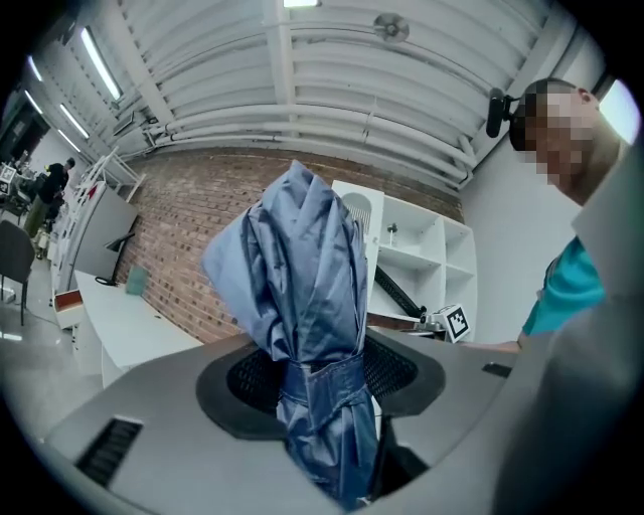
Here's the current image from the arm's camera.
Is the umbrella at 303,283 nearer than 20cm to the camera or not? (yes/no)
yes
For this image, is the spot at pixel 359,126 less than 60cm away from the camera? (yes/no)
no
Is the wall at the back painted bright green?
No, the back wall is made of reddish-brown brick.
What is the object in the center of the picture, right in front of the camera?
It is a folded blue umbrella.
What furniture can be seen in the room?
A white shelf unit, a white desk and a dark chair.
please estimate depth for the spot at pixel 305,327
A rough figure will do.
~8cm
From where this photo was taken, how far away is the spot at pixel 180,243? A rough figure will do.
~102cm
